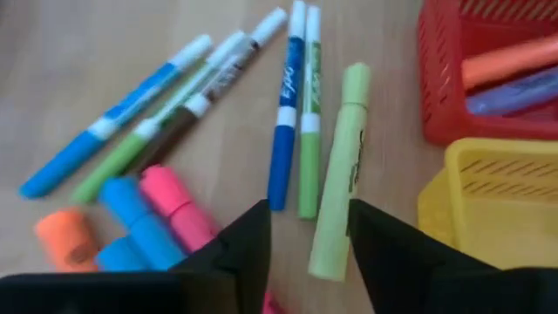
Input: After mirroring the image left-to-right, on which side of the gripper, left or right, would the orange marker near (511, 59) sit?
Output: left
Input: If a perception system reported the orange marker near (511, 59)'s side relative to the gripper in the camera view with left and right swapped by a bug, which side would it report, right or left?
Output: left
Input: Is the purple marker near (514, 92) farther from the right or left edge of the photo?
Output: left
